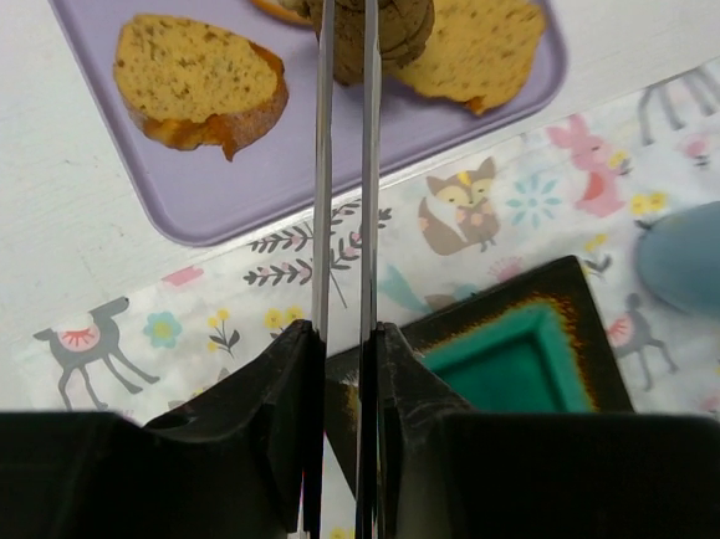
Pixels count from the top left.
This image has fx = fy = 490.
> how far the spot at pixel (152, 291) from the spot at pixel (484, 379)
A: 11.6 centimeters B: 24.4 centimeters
B
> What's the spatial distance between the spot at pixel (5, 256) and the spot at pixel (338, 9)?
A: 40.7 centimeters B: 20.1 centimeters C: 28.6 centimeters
C
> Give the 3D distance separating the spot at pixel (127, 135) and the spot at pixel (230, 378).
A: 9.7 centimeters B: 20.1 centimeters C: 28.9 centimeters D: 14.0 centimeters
C
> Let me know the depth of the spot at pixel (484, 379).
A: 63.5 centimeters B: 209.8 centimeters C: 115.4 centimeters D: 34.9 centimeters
D
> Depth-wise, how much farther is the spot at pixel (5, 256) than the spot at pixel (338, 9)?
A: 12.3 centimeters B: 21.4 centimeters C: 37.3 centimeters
A
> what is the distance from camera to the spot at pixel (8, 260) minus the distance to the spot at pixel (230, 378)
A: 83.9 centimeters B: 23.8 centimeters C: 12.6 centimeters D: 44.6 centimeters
B
